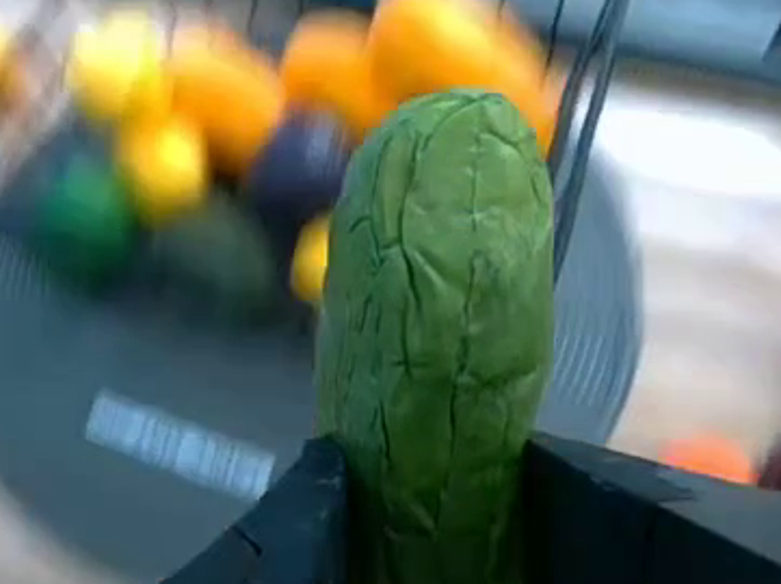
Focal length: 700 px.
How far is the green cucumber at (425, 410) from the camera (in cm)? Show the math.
Physical size ≈ 3.0 cm
Endpoints: (319, 410), (537, 410)
Apparent size = 537 - 319 = 218 px
Distance from the camera = focal length * physical size / apparent size = 700 * 3.0 / 218 = 9.6 cm
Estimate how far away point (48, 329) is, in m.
0.372
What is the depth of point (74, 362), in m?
0.363
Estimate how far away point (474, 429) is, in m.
0.089
